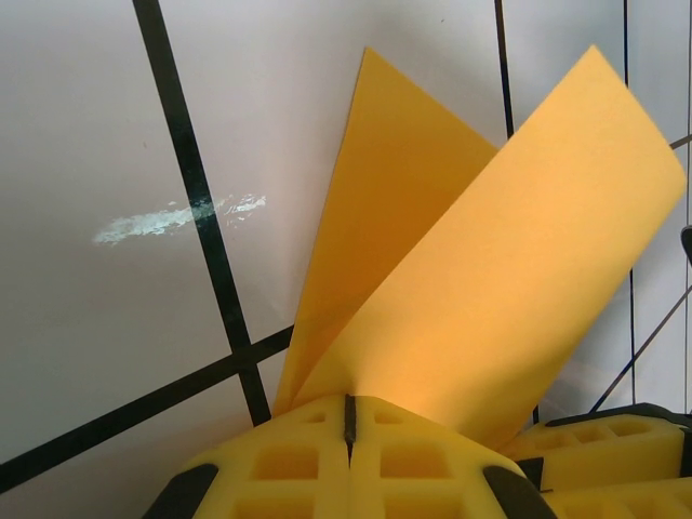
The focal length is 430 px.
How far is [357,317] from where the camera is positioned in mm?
93

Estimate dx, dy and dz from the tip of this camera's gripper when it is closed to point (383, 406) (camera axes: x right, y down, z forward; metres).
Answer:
(0.006, -0.006, -0.009)

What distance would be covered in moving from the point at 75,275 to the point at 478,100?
0.351 feet

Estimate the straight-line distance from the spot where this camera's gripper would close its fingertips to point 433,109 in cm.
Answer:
7.7

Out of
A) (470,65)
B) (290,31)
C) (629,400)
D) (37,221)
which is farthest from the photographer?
(629,400)

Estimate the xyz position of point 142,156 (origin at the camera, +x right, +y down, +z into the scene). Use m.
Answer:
(-0.031, -0.016, 0.066)

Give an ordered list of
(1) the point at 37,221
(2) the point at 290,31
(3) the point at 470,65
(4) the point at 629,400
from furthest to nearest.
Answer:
(4) the point at 629,400
(3) the point at 470,65
(2) the point at 290,31
(1) the point at 37,221

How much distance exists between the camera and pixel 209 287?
75 millimetres

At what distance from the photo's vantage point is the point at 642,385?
0.235 m

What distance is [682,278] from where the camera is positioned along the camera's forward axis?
0.271 metres

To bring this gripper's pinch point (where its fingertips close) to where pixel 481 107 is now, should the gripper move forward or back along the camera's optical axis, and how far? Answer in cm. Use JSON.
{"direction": "forward", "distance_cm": 2.7}

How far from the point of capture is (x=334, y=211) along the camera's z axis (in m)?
0.090

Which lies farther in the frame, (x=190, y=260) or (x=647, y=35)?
(x=647, y=35)

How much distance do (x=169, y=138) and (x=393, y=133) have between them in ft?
0.168

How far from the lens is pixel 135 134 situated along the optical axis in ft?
0.214

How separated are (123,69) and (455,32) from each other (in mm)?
84

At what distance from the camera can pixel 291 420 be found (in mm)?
78

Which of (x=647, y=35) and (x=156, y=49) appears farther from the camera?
(x=647, y=35)

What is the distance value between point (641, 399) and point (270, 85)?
0.264 meters

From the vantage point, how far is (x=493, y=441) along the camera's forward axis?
0.451ft

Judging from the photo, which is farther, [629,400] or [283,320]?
[629,400]

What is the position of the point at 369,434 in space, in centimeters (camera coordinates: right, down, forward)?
(0.4, 2.9, 7.3)

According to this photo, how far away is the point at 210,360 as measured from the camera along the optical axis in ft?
0.249

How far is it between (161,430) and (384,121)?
0.252 ft

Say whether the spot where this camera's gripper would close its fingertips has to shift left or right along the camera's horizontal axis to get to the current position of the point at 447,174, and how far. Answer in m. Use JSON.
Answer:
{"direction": "right", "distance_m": 0.026}

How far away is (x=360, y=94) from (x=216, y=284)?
5.1 centimetres

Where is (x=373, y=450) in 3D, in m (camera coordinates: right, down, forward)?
(0.005, 0.030, 0.068)
